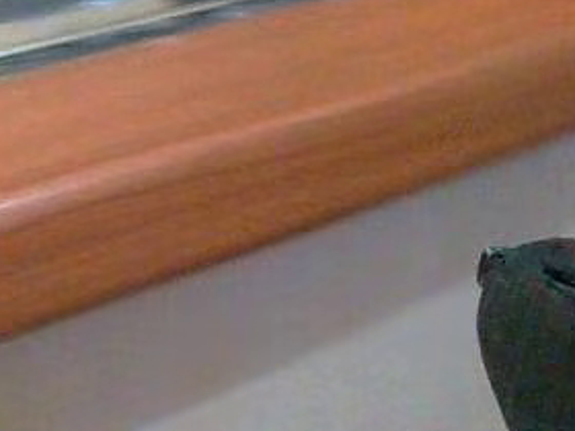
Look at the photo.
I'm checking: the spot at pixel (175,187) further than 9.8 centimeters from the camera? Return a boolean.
true
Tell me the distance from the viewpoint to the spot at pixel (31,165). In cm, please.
18.0 centimeters
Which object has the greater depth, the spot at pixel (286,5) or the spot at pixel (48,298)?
the spot at pixel (286,5)
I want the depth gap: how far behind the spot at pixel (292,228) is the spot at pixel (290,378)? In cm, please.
7.6 centimeters
